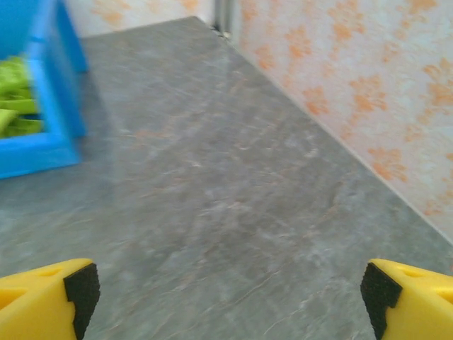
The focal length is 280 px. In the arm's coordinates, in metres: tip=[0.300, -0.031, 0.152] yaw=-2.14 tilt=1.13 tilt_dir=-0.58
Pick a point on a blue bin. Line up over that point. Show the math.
Blue bin: at (37, 28)
Spot straight below the gripper: (225, 335)
Error right in the image ≈ -0.173 m
Error up in the image ≈ 0.220 m
Image right, in the arm's axes = (cos(yaw), sin(yaw)) = (cos(-2.14), sin(-2.14)) = (-0.539, -0.842)
Image up, in the arm's axes = (-sin(yaw), cos(yaw)) = (0.842, -0.539)
Move = error right × image right + error up × image up = -0.173 × (-0.539, -0.842) + 0.220 × (0.842, -0.539) = (0.278, 0.027) m
Goal = tip + move = (0.300, -0.031) + (0.278, 0.027) = (0.578, -0.004) m
Length of the move = √(0.278² + 0.027²) = 0.279 m
Lined up already (within 0.02 m)? 0.279 ≥ 0.02, so no
